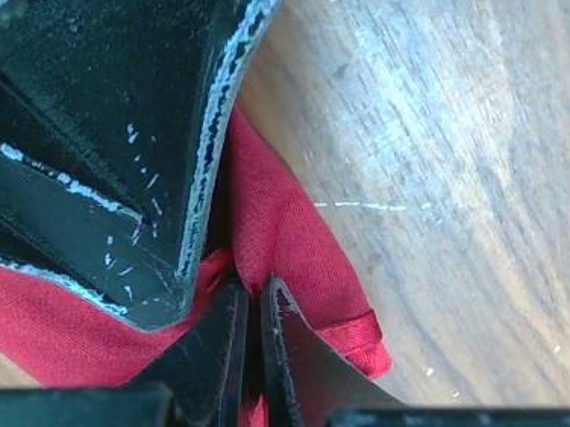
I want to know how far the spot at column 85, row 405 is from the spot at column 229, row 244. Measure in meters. 0.111 meters
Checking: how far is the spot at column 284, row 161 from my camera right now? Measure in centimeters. 15.3 centimeters
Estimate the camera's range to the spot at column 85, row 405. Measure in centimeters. 3.3 centimeters
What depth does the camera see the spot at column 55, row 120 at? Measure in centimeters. 8.7 centimeters
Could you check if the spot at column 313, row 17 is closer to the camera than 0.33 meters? yes
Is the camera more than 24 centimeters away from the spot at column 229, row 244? no
